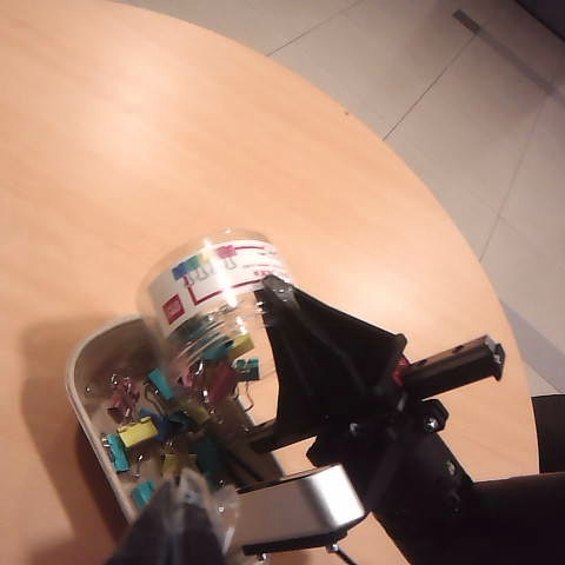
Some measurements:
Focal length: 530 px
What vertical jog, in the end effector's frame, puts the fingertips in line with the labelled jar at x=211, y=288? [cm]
down 6.6
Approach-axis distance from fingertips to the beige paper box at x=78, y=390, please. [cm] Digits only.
21.8
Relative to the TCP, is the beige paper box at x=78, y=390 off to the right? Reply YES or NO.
NO.
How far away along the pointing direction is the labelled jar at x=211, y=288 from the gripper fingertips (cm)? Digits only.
19.2
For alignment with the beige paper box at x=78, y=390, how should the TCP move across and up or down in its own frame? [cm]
left 9.4 and down 16.1
